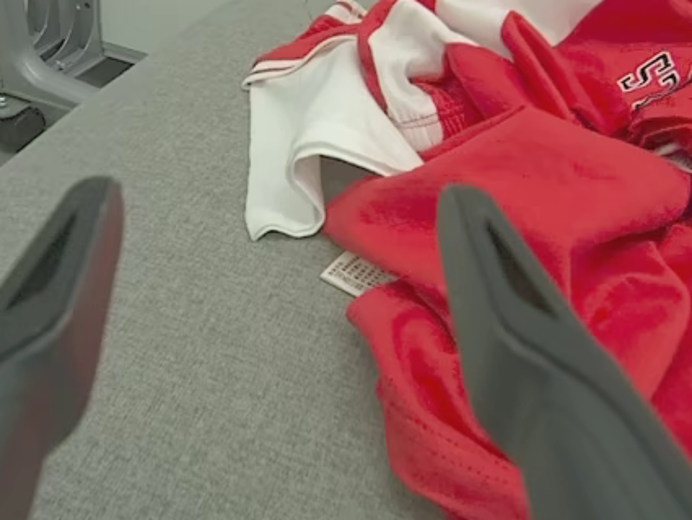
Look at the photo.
1. Along the viewing direction, how far away is the spot at pixel [85, 10]? Report lengths in centimetres. Number only.
87.3
2. Along the viewing direction, how far away is the spot at pixel [665, 390]? Report lengths in centimetres. Number only.
24.6
3. Along the viewing direction, how far away is the spot at pixel [398, 403]? Report lengths in centimetres. Number only.
22.3
4. Along the viewing direction, how far away is the spot at pixel [420, 484]? Report lengths in centimetres. Number only.
21.5
5. Along the viewing direction, how far away is the spot at pixel [627, 162]? Report lengths in centimetres. Number only.
28.4
